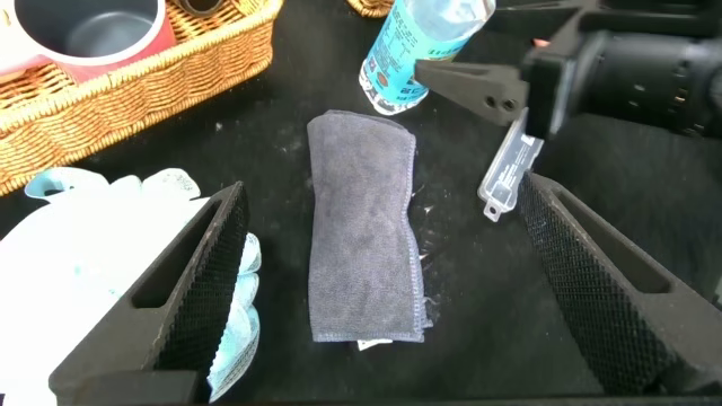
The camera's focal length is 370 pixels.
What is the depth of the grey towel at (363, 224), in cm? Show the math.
True span ≈ 17.3 cm
Edges: (355, 113), (372, 338)
Span in pixels = √((372 - 355)² + (338 - 113)²) = 226 px
Distance from the camera = focal length · true span / span in pixels = 370 · 17.3 / 226 = 28.3 cm
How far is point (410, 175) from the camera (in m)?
0.305
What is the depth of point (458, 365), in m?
0.289
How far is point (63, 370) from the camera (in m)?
0.060
